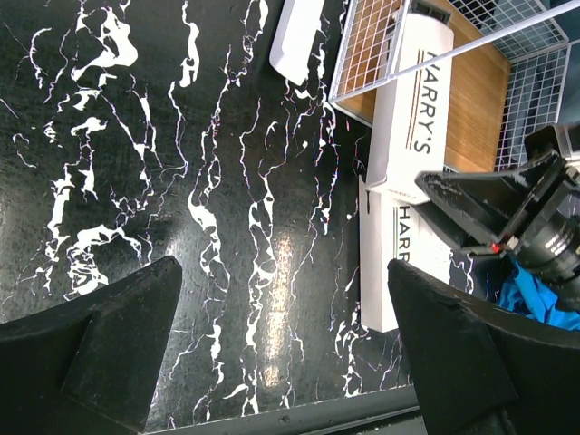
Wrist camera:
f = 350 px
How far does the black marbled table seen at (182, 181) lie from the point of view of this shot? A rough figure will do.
Maybe 28cm.
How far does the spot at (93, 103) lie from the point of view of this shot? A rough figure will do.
Maybe 25cm.
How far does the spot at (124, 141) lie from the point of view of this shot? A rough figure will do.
Maybe 26cm.
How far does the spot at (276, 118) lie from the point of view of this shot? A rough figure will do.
Maybe 32cm.
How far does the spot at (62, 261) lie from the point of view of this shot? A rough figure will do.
Maybe 24cm.
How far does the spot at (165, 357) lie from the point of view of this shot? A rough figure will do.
Maybe 28cm.
